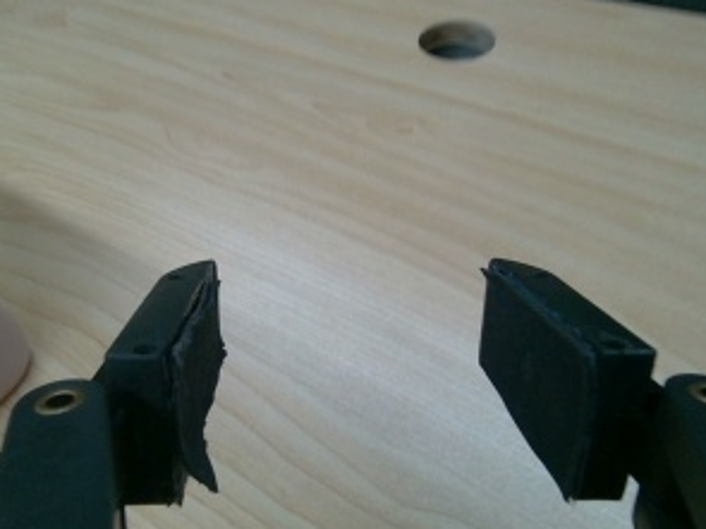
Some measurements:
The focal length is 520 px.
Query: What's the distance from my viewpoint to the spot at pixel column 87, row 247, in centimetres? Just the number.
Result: 25.7
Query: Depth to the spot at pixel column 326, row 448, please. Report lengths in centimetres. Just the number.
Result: 19.2
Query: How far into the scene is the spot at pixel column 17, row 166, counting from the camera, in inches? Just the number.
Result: 11.8
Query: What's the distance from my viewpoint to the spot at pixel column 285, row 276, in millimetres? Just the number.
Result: 241
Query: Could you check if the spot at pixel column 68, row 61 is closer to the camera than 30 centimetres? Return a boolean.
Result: false
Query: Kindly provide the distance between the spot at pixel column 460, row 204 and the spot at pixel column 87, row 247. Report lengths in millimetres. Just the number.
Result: 191
